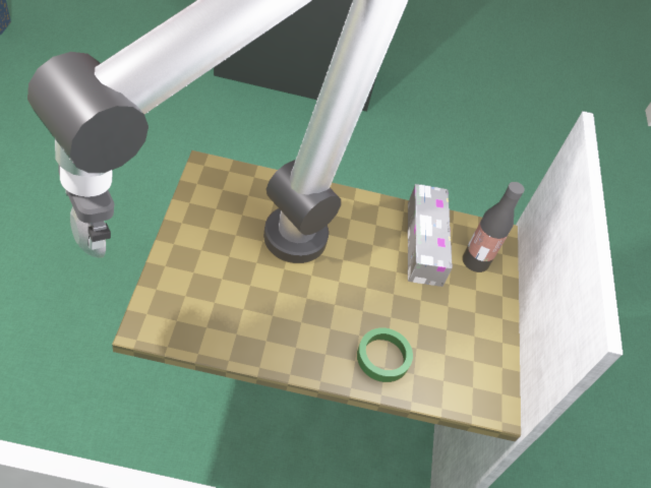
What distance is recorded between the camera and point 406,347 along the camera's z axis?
129.5cm

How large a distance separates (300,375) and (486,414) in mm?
343

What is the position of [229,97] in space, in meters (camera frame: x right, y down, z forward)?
(-0.354, -0.541, 2.582)

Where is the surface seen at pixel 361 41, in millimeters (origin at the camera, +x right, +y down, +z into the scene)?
(55, -309, 1067)

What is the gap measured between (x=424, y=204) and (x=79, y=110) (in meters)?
0.840

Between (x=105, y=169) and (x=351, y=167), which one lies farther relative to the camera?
(x=351, y=167)

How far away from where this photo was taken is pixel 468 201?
96.44 inches

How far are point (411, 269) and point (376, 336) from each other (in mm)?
171

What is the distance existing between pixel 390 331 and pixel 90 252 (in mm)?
578

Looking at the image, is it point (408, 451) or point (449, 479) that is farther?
point (408, 451)

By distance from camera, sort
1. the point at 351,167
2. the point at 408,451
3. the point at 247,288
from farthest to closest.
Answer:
the point at 351,167, the point at 408,451, the point at 247,288

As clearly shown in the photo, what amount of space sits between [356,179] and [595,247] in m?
1.374

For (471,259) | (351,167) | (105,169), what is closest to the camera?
(105,169)

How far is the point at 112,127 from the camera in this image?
31.67 inches

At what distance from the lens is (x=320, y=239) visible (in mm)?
1404

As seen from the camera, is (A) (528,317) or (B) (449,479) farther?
(B) (449,479)

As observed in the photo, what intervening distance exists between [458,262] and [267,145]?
116.7 cm

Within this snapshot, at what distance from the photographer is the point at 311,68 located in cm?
253.8

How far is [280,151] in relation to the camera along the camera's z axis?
245.2 centimetres

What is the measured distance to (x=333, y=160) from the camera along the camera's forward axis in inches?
48.53

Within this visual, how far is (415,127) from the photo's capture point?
264.4 centimetres

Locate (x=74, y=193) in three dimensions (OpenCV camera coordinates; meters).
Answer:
(-0.321, -0.064, 0.897)

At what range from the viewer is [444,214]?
4.785 ft
